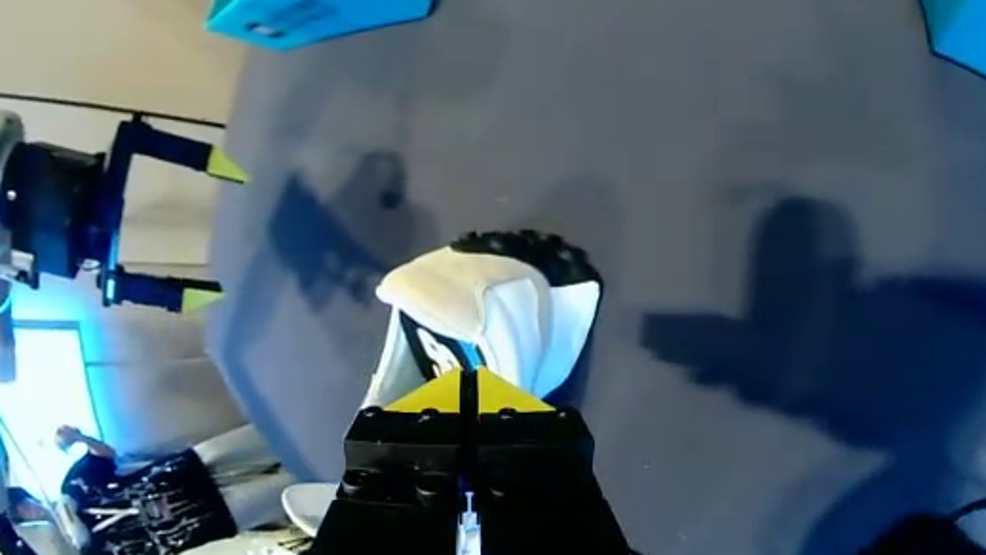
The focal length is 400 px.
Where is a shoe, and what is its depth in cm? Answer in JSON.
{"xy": [502, 301], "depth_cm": 18.1}
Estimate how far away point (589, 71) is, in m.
0.244
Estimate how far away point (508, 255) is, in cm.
20.2
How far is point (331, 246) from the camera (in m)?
0.414
